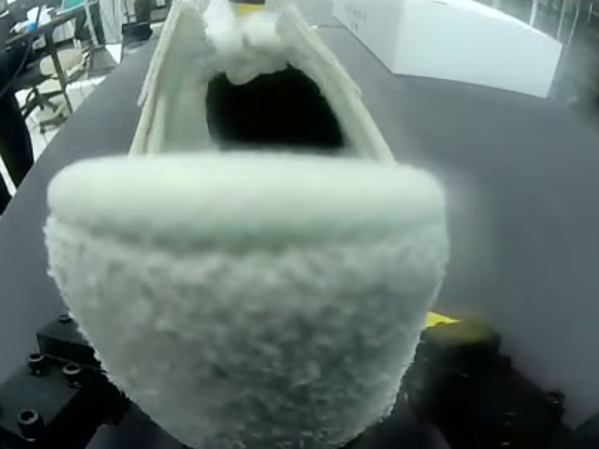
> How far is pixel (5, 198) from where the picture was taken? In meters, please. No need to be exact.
About 0.78 meters.
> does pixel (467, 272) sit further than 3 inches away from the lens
Yes.
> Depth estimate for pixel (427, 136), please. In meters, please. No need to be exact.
About 0.24 meters.
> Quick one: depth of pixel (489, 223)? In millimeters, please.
About 175 millimeters.
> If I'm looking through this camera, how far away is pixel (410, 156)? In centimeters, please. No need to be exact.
About 22 centimeters.
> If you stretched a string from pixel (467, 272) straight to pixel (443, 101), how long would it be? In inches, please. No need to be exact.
About 9 inches.
